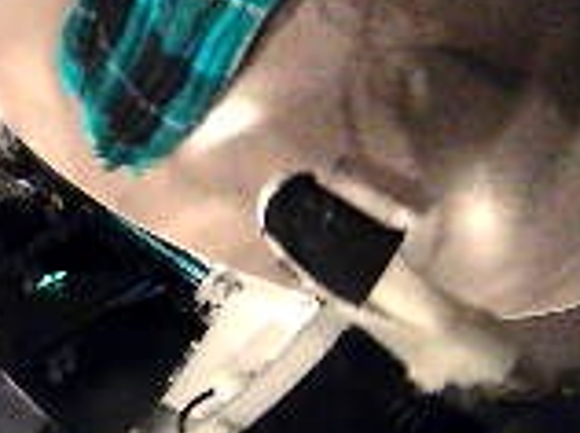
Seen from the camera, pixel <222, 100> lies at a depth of 8.1 cm.
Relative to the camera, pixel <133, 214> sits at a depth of 13.9 cm.
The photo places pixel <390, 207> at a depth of 9.1 cm.
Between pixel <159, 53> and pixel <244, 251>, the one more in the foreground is pixel <159, 53>.
